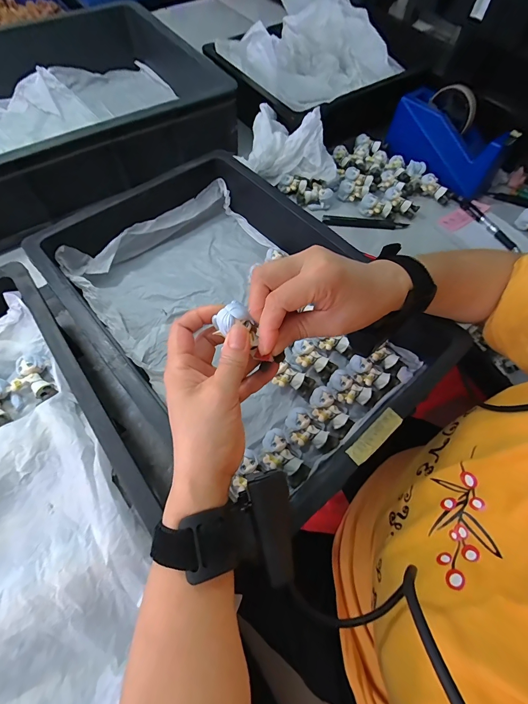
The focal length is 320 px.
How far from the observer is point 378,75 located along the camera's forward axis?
0.64m

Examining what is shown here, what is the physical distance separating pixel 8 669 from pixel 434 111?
0.82 m

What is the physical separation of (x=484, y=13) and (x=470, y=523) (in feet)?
2.15

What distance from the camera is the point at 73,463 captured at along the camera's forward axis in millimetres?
300

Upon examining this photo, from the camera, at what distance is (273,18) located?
758mm

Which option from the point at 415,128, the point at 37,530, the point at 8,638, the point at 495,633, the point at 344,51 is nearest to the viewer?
the point at 495,633

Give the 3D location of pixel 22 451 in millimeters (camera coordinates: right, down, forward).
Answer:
(-232, 95, 307)

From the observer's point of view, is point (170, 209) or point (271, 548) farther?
point (170, 209)

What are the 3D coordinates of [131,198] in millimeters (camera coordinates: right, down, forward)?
(-182, -211, 440)

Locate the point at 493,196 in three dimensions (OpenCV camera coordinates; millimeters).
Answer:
(399, -270, 557)

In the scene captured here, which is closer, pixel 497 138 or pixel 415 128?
pixel 497 138

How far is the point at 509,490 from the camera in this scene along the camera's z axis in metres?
0.24

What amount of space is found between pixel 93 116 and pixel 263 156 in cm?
40.9

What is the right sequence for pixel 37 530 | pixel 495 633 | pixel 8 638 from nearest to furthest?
pixel 495 633 < pixel 8 638 < pixel 37 530

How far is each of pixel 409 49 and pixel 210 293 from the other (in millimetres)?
683

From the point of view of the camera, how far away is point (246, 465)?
1.105 feet

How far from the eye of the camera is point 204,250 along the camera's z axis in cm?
50.9

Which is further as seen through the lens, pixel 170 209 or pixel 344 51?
pixel 344 51

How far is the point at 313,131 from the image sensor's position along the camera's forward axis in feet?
1.73

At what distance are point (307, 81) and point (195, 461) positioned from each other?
0.77 meters

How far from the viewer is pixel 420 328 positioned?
1.168 ft

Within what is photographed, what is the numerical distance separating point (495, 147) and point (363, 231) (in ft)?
0.70

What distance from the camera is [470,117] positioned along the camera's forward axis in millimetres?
486
